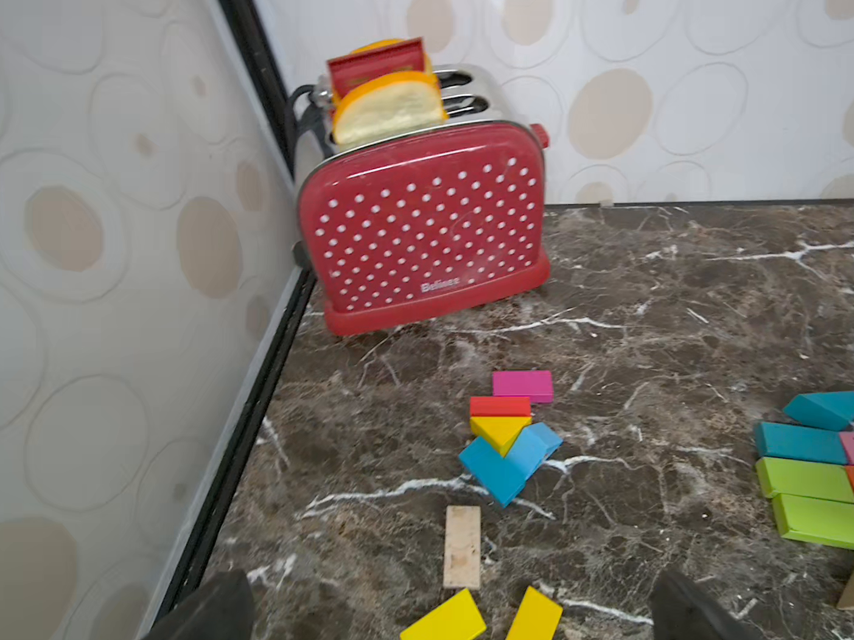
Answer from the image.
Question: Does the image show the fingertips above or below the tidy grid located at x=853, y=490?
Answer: below

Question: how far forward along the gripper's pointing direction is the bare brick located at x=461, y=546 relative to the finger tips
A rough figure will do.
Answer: around 18 cm

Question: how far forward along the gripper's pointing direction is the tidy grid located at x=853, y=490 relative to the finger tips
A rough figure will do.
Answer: around 19 cm

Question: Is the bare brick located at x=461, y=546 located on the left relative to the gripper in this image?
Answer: no

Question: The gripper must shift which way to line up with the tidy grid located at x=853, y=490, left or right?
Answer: right

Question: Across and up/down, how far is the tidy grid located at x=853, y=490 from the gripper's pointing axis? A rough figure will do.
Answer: right 33 cm, down 15 cm

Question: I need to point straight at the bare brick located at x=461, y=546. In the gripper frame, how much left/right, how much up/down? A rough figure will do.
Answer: right 1 cm, down 19 cm

